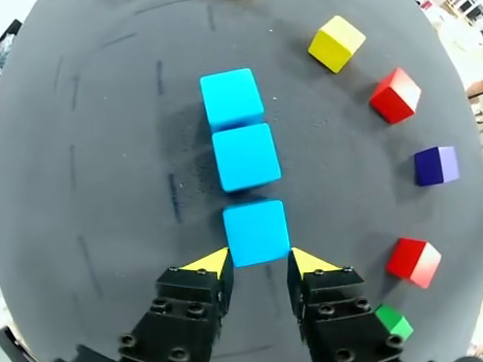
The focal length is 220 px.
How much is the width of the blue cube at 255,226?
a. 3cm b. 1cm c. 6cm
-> a
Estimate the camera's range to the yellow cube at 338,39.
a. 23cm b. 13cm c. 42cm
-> b
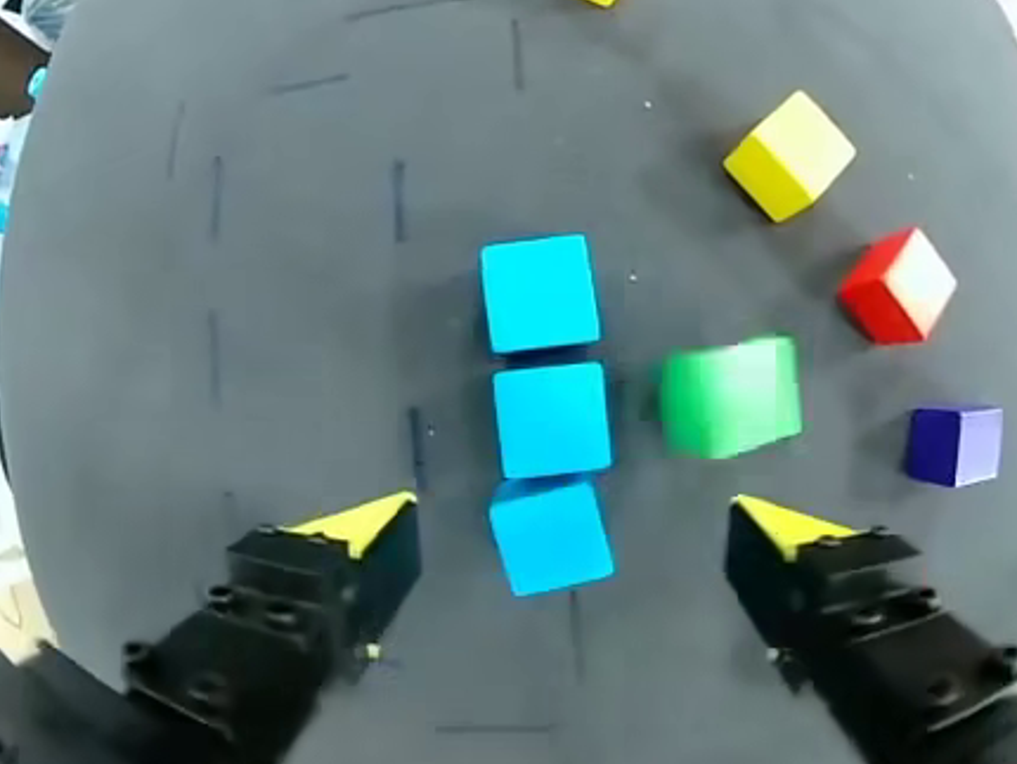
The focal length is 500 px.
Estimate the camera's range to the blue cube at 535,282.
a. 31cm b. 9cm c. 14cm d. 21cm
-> c
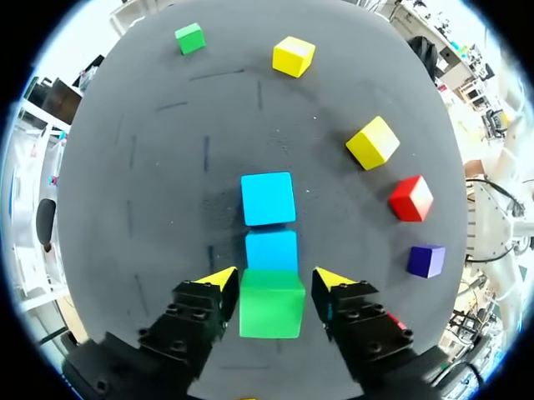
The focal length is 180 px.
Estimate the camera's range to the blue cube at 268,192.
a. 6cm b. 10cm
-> b
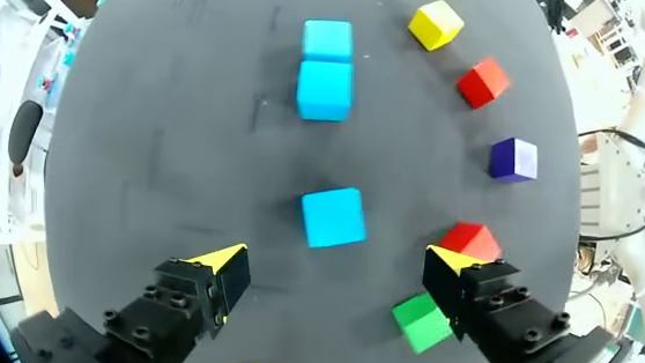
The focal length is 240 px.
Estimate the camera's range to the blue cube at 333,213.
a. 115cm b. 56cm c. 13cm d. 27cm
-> c
